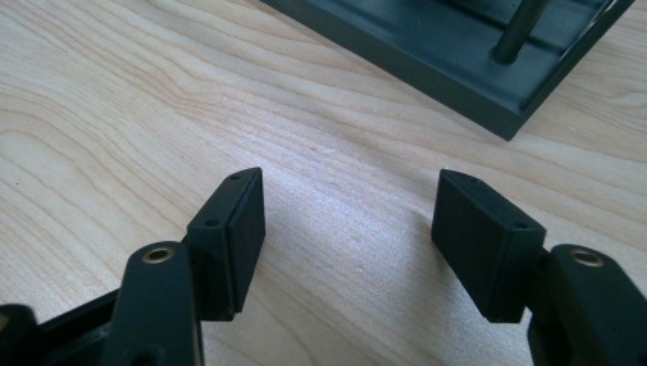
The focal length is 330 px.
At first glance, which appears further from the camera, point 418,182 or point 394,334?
point 418,182

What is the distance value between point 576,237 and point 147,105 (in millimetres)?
164

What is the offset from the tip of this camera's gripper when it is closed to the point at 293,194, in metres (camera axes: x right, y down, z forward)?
(-0.019, -0.003, 0.003)

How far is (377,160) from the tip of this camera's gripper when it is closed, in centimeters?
2.1

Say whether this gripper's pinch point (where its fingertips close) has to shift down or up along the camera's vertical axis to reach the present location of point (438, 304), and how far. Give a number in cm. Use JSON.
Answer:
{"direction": "down", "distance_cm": 2.9}

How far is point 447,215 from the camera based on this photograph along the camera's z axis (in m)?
0.09

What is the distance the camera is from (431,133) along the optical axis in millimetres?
128

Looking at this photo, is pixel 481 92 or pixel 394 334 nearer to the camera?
pixel 394 334

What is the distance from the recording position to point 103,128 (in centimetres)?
12.8

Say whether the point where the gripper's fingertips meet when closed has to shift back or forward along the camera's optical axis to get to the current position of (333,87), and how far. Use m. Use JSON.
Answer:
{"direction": "forward", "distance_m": 0.027}

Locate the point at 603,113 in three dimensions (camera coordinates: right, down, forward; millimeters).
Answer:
(113, -28, 133)

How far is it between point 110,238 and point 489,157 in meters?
0.13

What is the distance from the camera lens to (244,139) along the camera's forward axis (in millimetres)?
126

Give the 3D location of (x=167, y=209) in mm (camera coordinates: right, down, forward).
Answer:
(-53, 9, 112)

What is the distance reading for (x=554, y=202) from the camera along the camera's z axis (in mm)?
114

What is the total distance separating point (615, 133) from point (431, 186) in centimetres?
7.9

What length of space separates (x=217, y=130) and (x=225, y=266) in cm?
7.5

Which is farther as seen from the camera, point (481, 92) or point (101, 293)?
point (481, 92)

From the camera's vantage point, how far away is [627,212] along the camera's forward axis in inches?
4.41

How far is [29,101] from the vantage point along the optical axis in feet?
0.44

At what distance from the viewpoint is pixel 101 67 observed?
0.474 ft

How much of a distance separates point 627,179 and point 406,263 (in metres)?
0.09

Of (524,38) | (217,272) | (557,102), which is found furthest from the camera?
(557,102)

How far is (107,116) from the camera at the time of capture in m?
0.13

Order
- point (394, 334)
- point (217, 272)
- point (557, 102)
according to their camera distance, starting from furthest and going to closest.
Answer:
point (557, 102), point (394, 334), point (217, 272)

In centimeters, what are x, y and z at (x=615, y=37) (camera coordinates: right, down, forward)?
(13.8, -6.9, 15.6)

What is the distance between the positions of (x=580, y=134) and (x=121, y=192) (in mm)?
172
